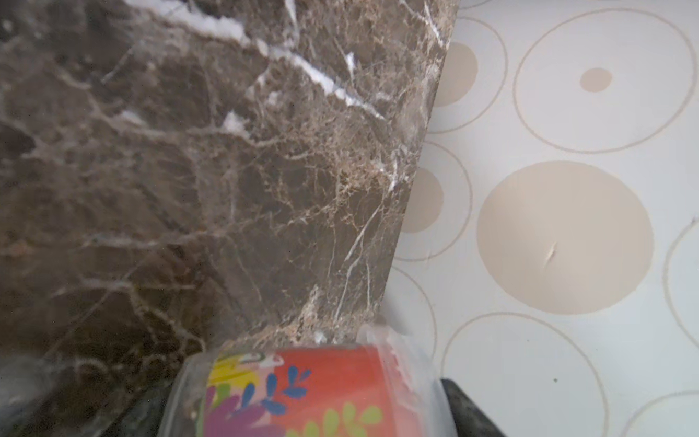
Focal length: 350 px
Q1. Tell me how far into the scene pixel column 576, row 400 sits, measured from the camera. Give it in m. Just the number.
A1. 0.270

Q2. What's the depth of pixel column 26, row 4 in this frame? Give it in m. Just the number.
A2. 0.055

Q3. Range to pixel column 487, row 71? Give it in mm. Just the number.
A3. 316

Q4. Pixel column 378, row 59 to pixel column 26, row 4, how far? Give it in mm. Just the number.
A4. 146

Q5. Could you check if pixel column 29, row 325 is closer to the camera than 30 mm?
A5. No

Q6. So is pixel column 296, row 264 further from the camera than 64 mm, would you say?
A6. Yes

